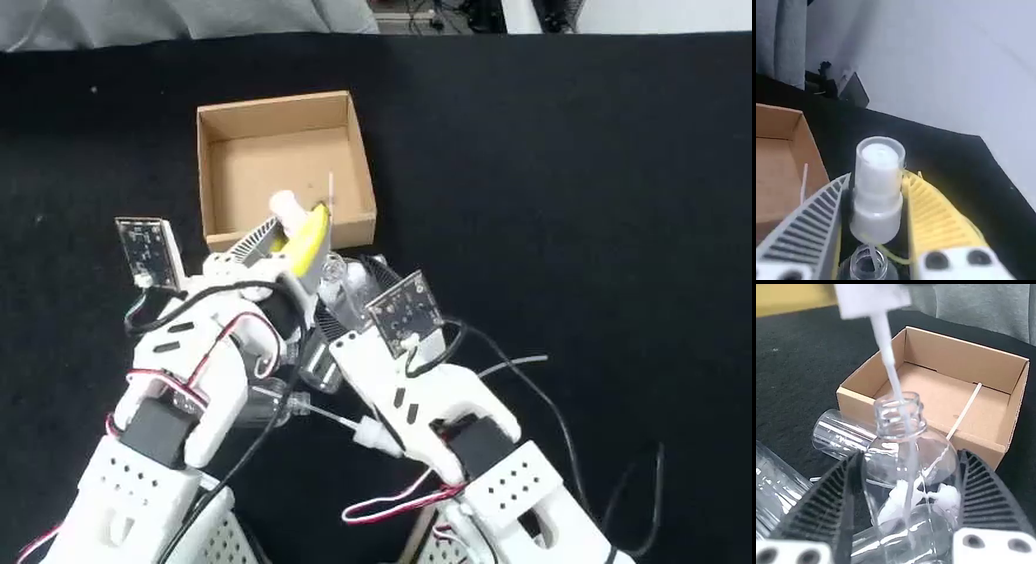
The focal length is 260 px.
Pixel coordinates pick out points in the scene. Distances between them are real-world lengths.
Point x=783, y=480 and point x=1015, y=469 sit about 21 cm from each other.
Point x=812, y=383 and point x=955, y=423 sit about 19 cm from each other.
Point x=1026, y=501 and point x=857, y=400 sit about 17 cm from each other.
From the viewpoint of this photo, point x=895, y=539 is 12 cm away.
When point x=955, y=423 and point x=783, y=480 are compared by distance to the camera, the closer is point x=783, y=480.
